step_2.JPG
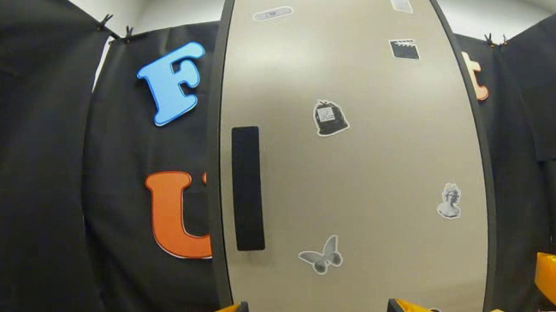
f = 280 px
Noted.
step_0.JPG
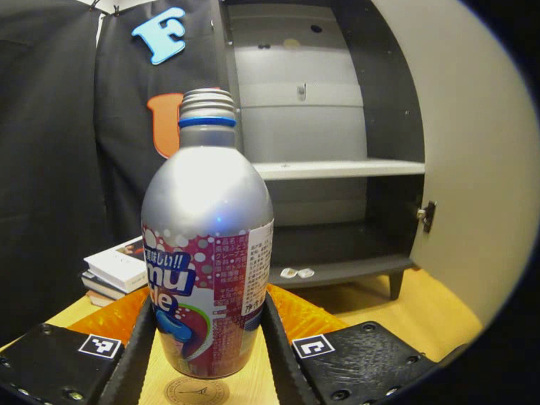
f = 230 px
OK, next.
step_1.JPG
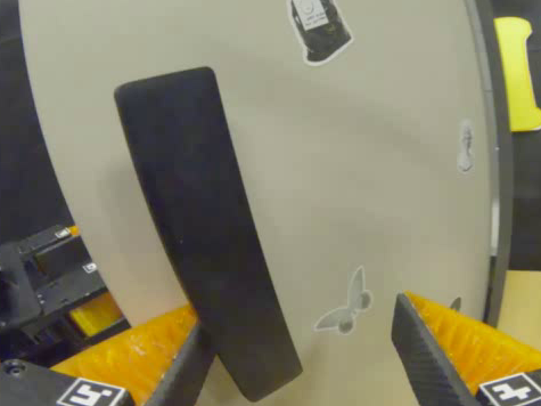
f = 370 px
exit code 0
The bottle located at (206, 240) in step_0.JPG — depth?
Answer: 7.6 cm.
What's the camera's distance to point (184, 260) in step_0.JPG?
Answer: 7.7 cm.
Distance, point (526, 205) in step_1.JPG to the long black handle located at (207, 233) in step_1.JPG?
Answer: 76.6 cm.
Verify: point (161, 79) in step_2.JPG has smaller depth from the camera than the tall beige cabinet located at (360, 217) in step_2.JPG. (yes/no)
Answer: No.
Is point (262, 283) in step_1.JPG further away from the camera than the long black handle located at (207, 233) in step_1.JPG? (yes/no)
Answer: Yes.
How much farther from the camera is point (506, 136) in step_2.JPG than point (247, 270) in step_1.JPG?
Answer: 59.6 cm.
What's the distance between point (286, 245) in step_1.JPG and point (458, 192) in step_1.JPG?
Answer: 17.5 cm.
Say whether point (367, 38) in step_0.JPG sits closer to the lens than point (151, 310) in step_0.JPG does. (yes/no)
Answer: No.
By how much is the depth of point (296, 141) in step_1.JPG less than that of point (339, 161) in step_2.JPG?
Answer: 15.3 cm.
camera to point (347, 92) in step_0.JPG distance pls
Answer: 55.4 cm.
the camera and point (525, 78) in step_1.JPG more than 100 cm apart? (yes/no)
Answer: No.
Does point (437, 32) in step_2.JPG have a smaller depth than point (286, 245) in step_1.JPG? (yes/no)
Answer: No.
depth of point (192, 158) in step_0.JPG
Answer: 8.7 cm.
